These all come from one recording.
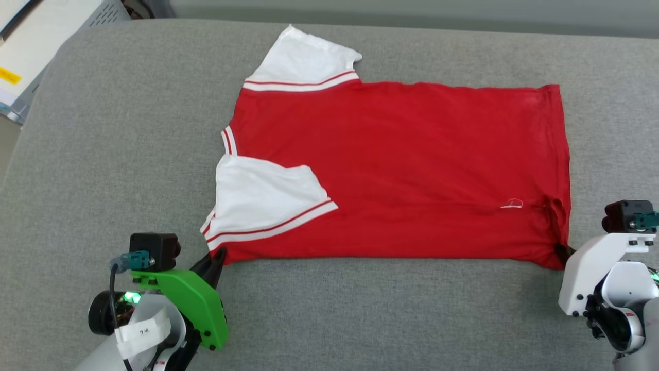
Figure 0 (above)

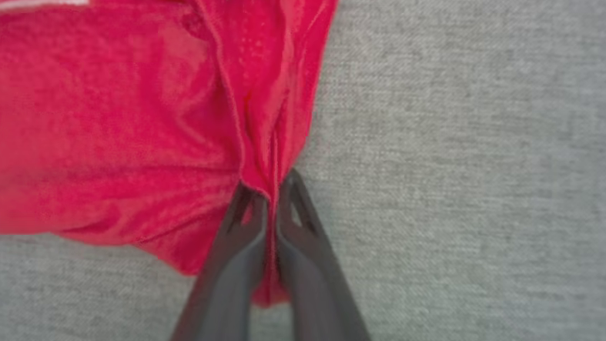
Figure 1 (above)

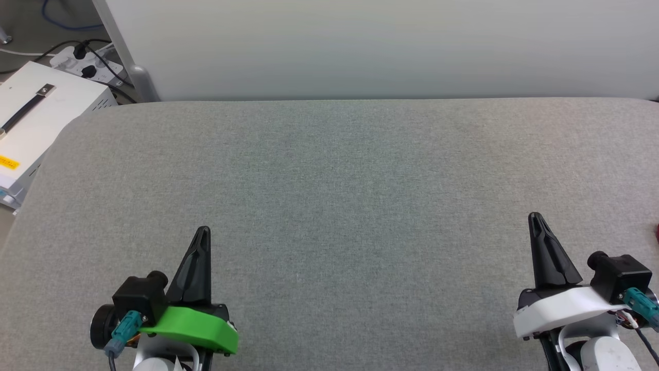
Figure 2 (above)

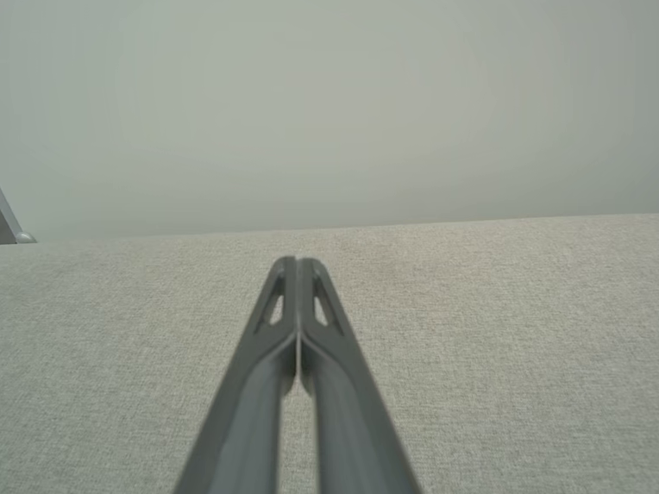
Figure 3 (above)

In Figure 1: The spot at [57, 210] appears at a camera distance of 9.6 centimeters.
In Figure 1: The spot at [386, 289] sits 10.3 centimeters from the camera.
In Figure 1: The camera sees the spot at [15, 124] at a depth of 9.4 centimeters.
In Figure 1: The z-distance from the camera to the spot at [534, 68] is 10.2 centimeters.
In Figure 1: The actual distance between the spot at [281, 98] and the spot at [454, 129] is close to 4.5 centimeters.
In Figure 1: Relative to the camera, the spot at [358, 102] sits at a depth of 10.1 centimeters.
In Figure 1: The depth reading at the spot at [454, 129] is 10.2 centimeters.
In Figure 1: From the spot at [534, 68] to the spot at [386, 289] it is 6.8 centimeters.
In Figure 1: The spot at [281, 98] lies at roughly 9.4 centimeters from the camera.
